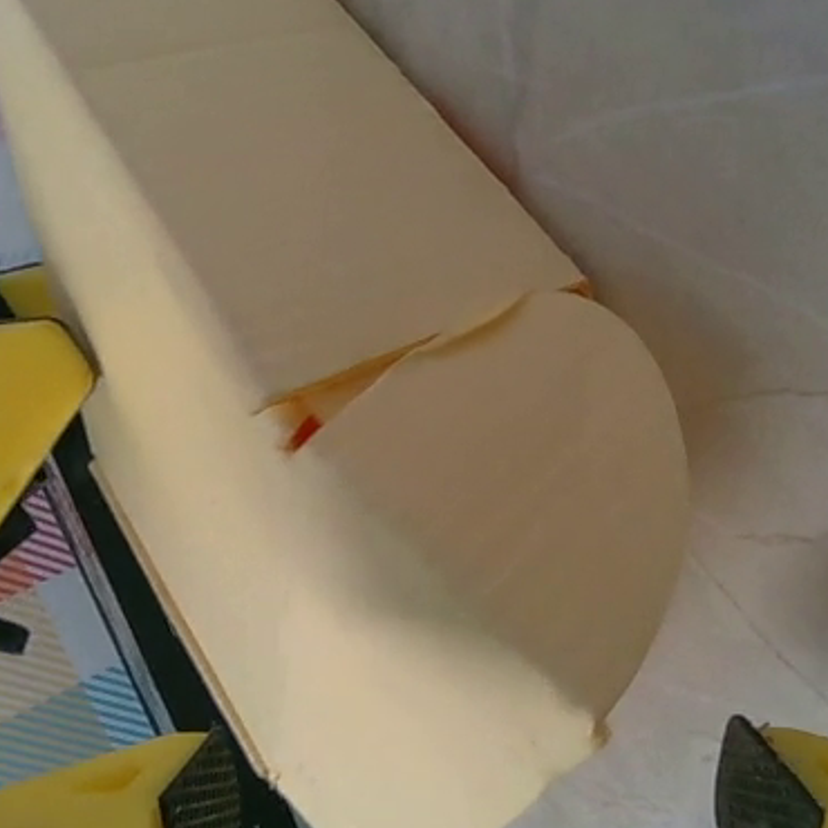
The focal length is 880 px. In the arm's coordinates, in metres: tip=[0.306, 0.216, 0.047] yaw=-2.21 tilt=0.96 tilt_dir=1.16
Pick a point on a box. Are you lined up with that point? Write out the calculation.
Box: pixel (318, 285)
Spot straight below the gripper: (491, 765)
Offset right in the image ≈ -0.036 m
Offset up in the image ≈ 0.040 m
Image right, in the arm's axes = (cos(yaw), sin(yaw)) = (cos(-2.21), sin(-2.21)) = (-0.597, -0.803)
Image up, in the arm's axes = (-sin(yaw), cos(yaw)) = (0.803, -0.597)
Move = offset right · image right + offset up · image up = -0.036 · (-0.597, -0.803) + 0.040 · (0.803, -0.597) = (0.054, 0.005) m
Target = tip + move = (0.306, 0.216) + (0.054, 0.005) = (0.360, 0.221) m
Length of the move = √(0.054² + 0.005²) = 0.054 m
Lined up (within 0.02 m)? 0.054 ≥ 0.02, so no
